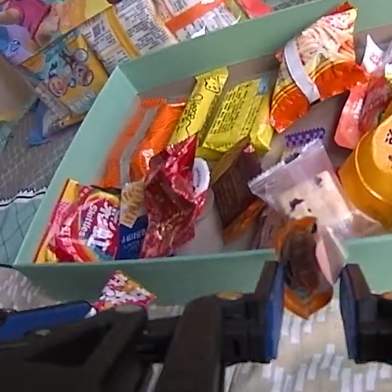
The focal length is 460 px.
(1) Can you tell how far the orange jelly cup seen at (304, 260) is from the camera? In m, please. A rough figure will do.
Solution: Around 0.14 m.
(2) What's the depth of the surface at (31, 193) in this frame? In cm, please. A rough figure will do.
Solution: Around 52 cm.
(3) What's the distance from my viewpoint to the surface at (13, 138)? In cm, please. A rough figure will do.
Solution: Around 66 cm.
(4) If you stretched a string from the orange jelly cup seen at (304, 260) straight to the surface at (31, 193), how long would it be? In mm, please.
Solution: Around 442 mm.
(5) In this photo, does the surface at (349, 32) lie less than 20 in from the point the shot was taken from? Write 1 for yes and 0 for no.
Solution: 1
